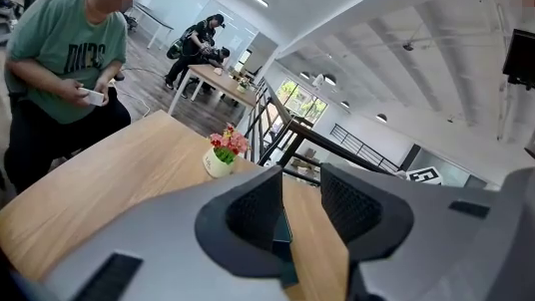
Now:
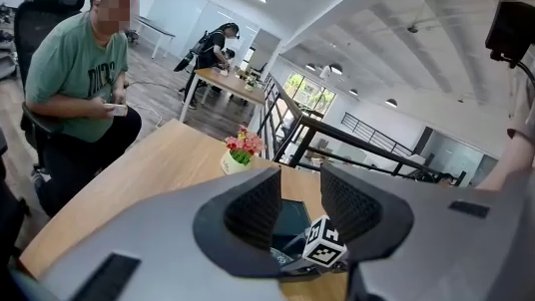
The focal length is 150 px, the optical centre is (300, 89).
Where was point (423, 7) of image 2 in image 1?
[420, 26]
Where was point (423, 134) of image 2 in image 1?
[411, 151]
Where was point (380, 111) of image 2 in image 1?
[370, 125]
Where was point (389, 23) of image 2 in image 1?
[386, 39]
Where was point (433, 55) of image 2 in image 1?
[426, 74]
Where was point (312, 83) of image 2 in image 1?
[305, 91]
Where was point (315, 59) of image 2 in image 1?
[310, 68]
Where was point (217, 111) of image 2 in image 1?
[206, 109]
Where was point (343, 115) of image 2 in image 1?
[333, 126]
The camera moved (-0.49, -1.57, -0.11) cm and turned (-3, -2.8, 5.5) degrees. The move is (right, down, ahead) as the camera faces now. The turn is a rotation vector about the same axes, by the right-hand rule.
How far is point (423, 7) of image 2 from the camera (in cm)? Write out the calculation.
Same point in image 1: (420, 26)
Lens distortion: too large to triangulate
Depth by eye ≈ 218.2 cm
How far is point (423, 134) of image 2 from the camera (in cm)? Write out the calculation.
Same point in image 1: (411, 151)
Lens distortion: too large to triangulate
Depth by eye ≈ 499.1 cm
